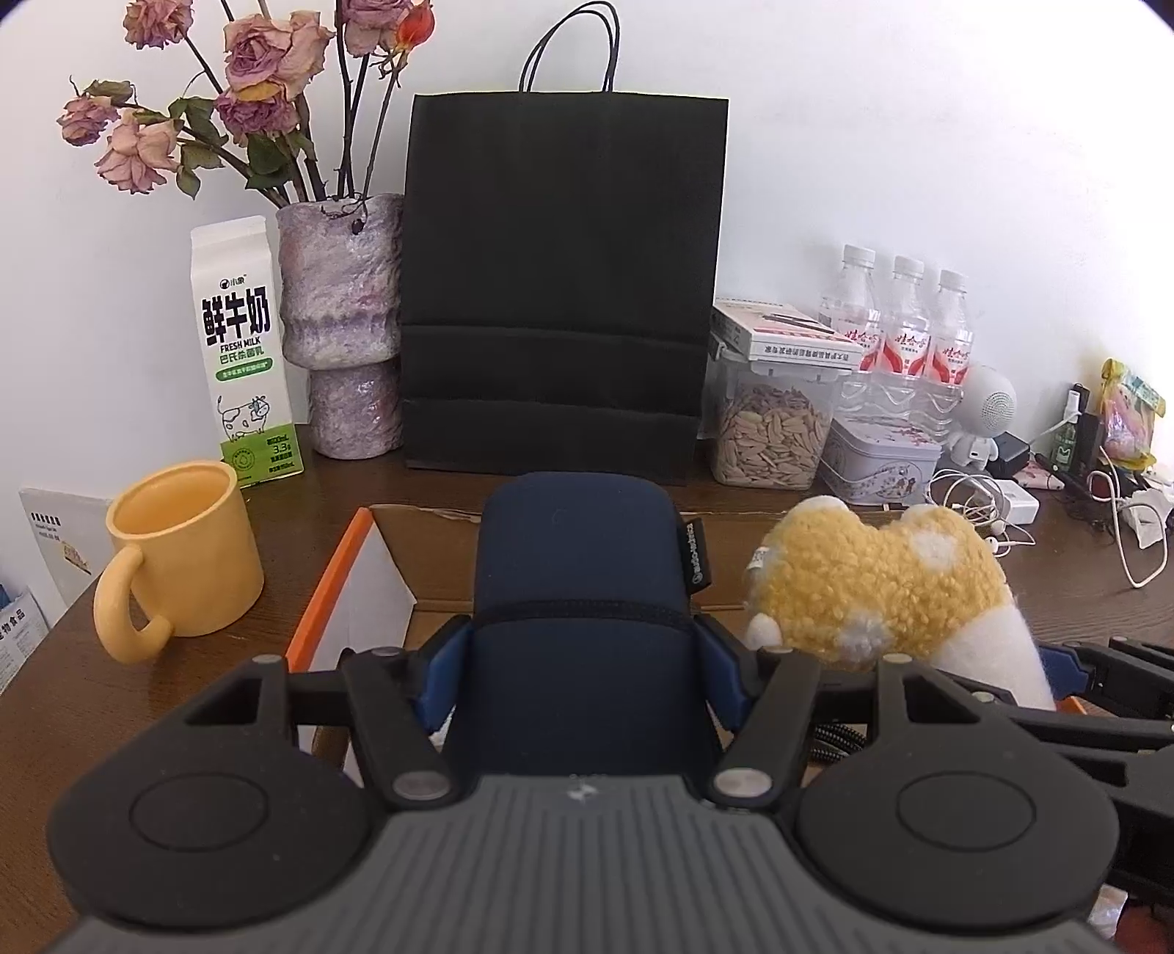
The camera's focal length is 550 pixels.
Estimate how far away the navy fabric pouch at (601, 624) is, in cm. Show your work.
Physical span ≈ 5.6 cm
Endpoints: (470, 626), (694, 624)
Span in pixels = sqrt((694 - 470)^2 + (626 - 624)^2) = 224 px
Distance from the camera = focal length * physical span / span in pixels = 550 * 5.6 / 224 = 13.8 cm
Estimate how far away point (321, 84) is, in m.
0.39
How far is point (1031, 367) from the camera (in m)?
0.51
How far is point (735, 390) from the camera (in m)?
0.43
